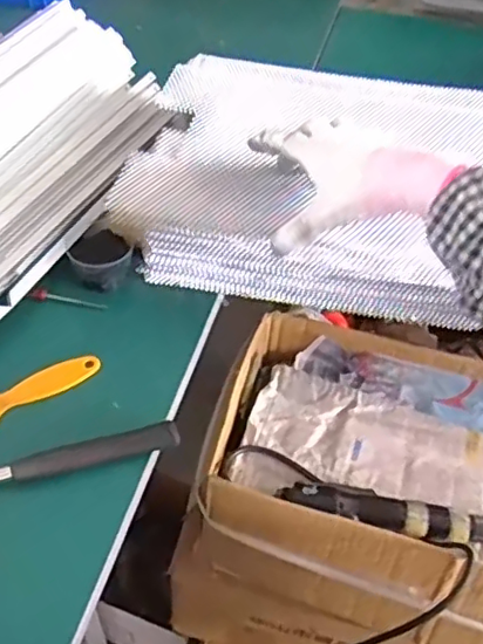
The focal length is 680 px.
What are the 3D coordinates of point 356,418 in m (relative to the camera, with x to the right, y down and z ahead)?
(0.132, 0.111, 0.777)

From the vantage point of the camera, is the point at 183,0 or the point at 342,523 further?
the point at 183,0

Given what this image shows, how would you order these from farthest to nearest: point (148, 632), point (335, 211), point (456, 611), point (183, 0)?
point (183, 0)
point (148, 632)
point (456, 611)
point (335, 211)

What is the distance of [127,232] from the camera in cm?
66.2

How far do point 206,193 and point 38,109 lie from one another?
21.4 centimetres

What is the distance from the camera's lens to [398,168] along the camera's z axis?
1.620 feet

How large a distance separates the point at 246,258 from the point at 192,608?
0.464 m

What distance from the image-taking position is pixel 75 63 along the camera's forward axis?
0.744 metres

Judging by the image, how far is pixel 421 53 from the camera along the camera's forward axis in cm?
110.1

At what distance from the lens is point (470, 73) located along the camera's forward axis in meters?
1.068

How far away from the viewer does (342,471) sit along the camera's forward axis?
0.736 m

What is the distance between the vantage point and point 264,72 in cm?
74.3

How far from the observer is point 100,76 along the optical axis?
2.462 feet

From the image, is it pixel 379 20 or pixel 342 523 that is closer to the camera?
pixel 342 523

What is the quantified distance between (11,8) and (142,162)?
564 mm

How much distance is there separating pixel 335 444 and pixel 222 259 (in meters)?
0.252

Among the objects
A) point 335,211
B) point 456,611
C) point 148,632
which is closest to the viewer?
point 335,211

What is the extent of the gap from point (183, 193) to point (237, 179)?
0.052m

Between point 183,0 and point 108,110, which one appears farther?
point 183,0

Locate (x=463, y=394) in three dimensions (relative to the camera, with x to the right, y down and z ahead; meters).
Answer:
(0.267, 0.087, 0.822)

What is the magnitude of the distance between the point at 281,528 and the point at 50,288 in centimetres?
32.4

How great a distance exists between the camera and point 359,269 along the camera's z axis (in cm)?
63.2

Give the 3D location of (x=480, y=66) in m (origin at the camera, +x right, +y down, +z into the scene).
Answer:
(0.360, -0.386, 1.055)
